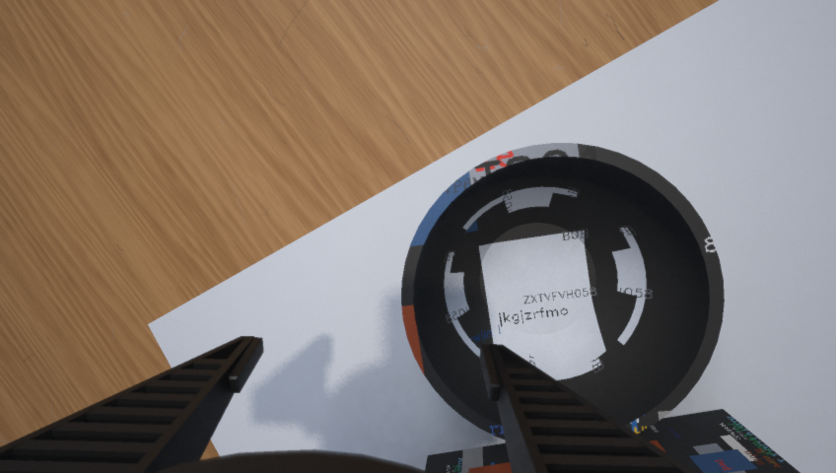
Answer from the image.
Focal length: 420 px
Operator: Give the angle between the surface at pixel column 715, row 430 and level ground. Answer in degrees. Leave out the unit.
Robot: 90
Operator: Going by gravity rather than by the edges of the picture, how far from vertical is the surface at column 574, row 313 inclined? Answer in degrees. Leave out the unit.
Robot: 89
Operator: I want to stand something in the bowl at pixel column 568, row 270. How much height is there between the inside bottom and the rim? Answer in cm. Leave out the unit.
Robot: 4.5
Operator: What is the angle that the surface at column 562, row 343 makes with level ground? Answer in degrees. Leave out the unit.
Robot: 40
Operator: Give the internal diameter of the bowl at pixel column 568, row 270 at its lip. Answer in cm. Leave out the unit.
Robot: 10.5
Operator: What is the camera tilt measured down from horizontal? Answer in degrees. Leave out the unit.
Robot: 81
